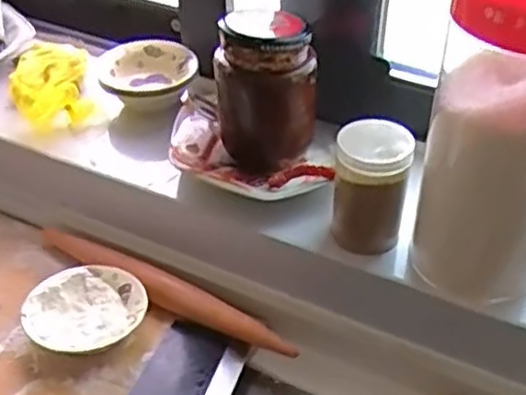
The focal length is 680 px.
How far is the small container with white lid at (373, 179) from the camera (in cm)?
59.2
